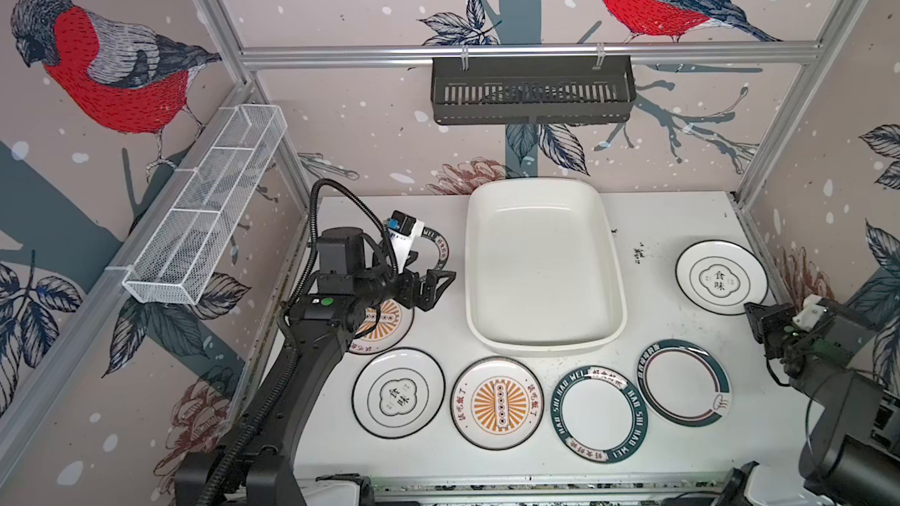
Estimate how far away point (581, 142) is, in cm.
115.7
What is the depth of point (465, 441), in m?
0.827
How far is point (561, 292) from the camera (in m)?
1.026
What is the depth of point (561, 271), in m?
1.067
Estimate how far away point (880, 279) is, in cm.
80.1
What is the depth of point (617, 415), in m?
0.867
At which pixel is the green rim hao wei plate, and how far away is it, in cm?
(600, 413), 86.3 cm
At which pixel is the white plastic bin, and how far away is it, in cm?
(544, 277), 105.8 cm
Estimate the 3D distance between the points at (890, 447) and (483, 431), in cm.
59.2
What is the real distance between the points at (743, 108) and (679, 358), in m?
0.598
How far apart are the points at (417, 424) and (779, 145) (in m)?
1.045
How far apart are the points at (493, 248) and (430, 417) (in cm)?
42.3
